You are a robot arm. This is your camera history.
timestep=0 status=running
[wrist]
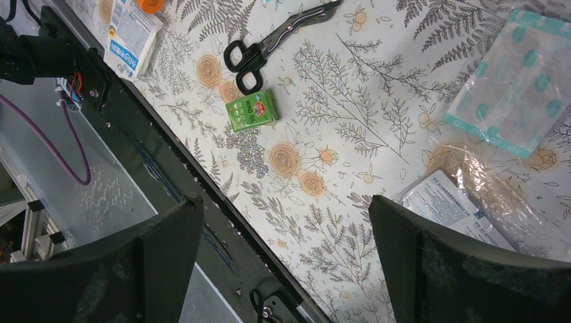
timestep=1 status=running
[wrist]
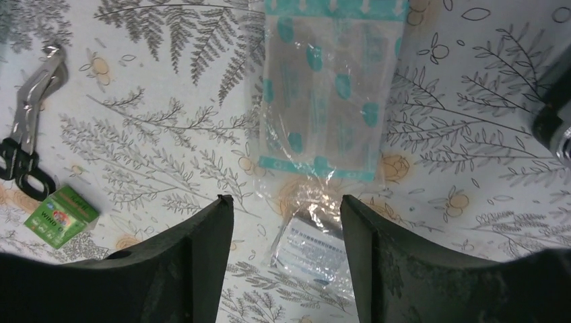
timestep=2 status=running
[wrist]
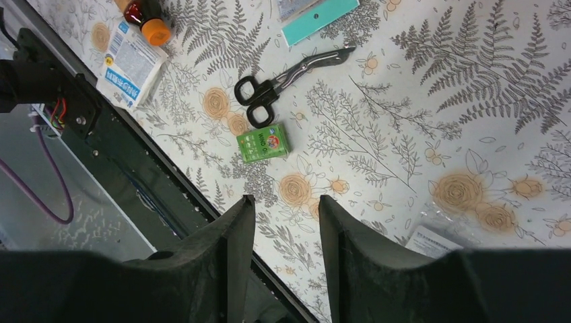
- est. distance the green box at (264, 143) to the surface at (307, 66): 97 mm
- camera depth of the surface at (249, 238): 127 mm
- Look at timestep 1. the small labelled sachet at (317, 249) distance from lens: 196 mm
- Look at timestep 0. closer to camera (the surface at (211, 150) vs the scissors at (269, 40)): the scissors at (269, 40)
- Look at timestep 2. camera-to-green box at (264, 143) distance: 334 mm
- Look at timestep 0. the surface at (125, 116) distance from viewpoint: 466 mm
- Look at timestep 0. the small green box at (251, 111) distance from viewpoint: 321 mm
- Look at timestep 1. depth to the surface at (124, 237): 251 mm
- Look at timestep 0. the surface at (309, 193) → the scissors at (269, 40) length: 171 mm
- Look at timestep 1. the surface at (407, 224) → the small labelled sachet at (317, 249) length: 60 mm
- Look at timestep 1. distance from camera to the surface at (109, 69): 174 mm
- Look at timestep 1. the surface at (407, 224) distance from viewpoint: 182 mm
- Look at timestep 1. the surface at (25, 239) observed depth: 286 mm
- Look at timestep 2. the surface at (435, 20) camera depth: 261 mm
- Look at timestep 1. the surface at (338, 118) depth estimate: 150 mm
